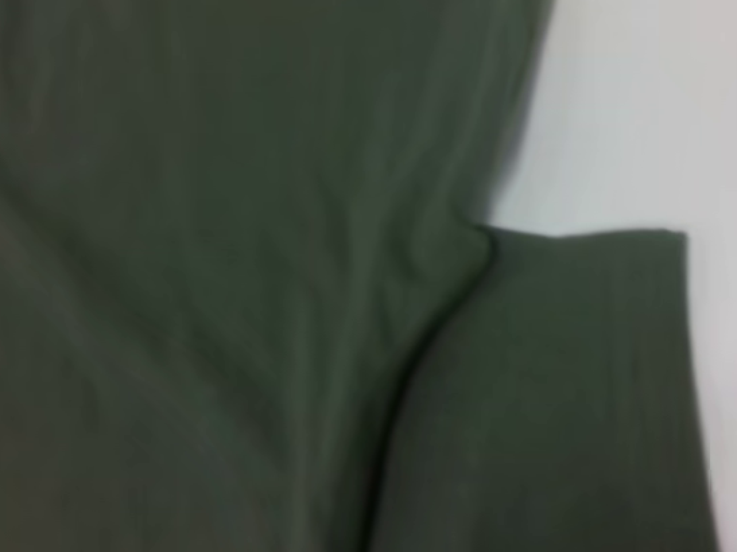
How far away does the surface at 501,486 sit from the point where this was shot (centimeters)? Answer: 22.0
Which is closer to where the photo was taken from, the surface at 706,357 or the surface at 383,116? Answer: surface at 706,357
Which is nearer to us in this shot, the surface at 116,133 or the surface at 371,296? Answer: surface at 371,296
Not the pixel distance, the real one: how far is the surface at 383,116 from the surface at 706,357 (centimeters)? Answer: 13.0
